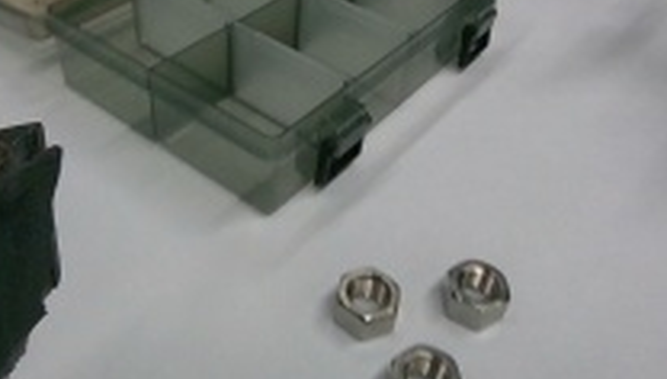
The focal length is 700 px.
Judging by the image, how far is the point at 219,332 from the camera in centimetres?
23.6

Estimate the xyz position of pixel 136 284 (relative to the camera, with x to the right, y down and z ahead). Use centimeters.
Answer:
(-6.9, 3.3, 24.5)

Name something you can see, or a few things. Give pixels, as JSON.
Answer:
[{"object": "grey clear compartment box", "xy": [270, 46]}]

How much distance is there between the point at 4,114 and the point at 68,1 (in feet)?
0.187

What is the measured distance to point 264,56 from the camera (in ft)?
0.964

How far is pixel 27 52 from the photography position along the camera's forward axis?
0.333 metres

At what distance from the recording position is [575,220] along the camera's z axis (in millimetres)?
291

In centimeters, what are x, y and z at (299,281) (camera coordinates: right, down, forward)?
(-1.2, 3.2, 25.4)

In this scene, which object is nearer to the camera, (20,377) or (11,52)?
(20,377)

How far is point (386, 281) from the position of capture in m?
0.243

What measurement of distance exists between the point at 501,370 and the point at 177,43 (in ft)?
0.670

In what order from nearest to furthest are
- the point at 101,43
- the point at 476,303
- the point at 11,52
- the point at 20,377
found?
the point at 20,377 → the point at 476,303 → the point at 101,43 → the point at 11,52

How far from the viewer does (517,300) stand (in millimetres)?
259

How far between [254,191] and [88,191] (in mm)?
67

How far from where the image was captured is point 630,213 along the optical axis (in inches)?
11.69

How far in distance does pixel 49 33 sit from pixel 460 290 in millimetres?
207

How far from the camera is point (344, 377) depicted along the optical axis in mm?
229

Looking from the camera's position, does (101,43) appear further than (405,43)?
No
